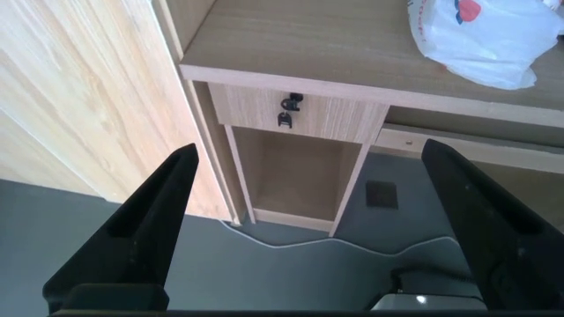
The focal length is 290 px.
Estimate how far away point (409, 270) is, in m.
0.874
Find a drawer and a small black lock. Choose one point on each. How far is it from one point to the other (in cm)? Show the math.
Drawer: pixel (337, 119), depth: about 45.0 cm
Small black lock: pixel (285, 118), depth: about 44.1 cm
Offset across the image: about 8.2 cm
Depth offset = 45.0 - 44.1 = 0.9 cm
Straight-line distance = sqrt(offset across the image^2 + depth offset^2) = sqrt(8.2^2 + 0.9^2) = 8.2 cm
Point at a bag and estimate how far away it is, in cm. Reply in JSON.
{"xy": [485, 36], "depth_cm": 31.5}
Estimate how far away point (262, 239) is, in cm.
92.5
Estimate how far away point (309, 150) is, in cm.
96.3
